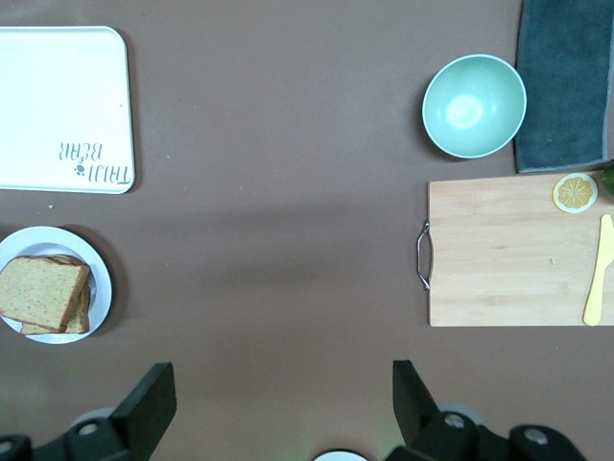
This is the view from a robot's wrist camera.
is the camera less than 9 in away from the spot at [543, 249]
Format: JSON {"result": false}
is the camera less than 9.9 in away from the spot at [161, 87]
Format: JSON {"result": false}
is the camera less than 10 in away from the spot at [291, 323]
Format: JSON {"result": false}
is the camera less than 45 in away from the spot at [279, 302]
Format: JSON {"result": true}
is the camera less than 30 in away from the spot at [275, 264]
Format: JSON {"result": true}
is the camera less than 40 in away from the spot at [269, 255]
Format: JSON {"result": true}
